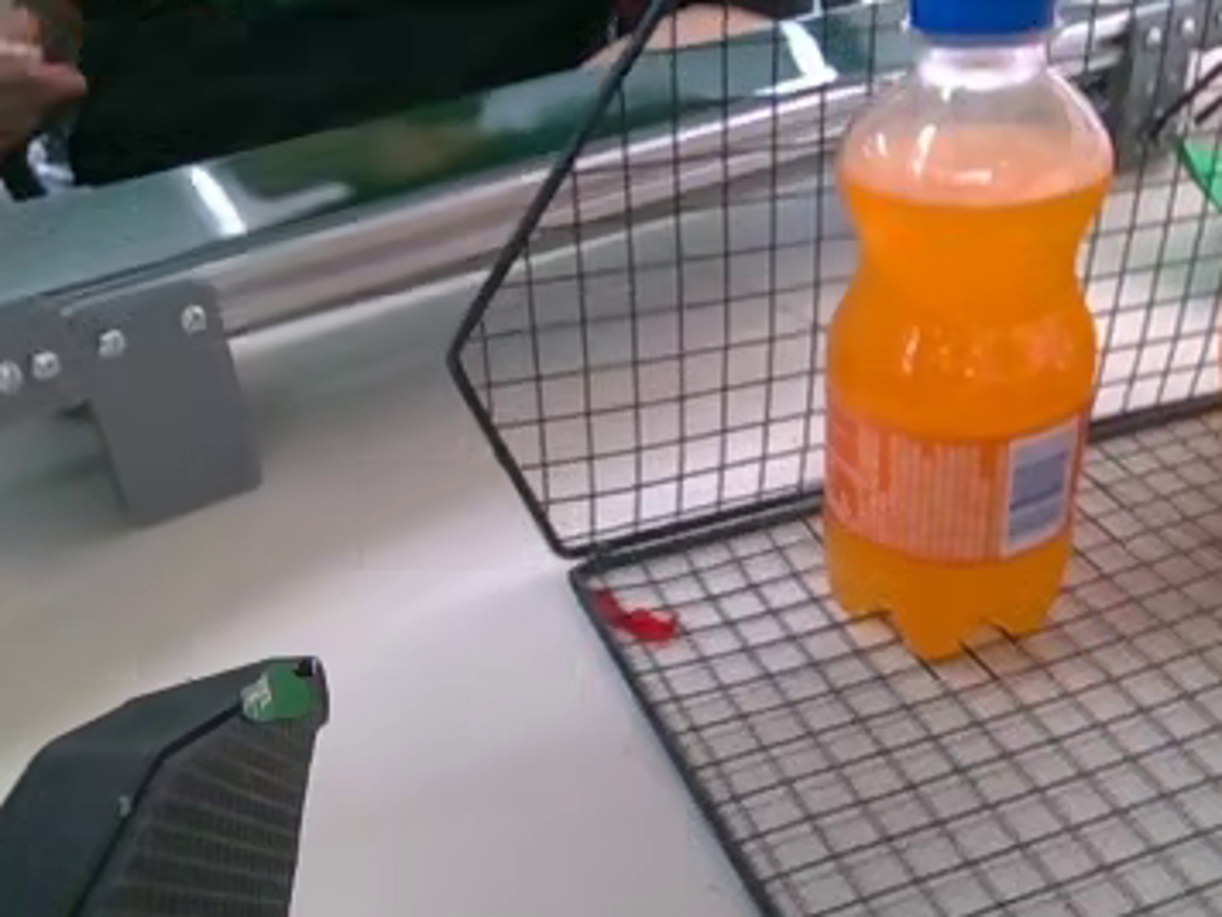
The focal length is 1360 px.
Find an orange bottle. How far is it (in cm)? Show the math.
Location: (962, 317)
Edges: (847, 289), (1090, 305)
Apparent size = sqrt((1090 - 847)^2 + (305 - 289)^2) = 244 px
Physical size ≈ 5.4 cm
Distance = focal length * physical size / apparent size = 1360 * 5.4 / 244 = 30.1 cm
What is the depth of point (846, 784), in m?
0.308
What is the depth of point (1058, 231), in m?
0.285
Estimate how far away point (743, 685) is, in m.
0.337
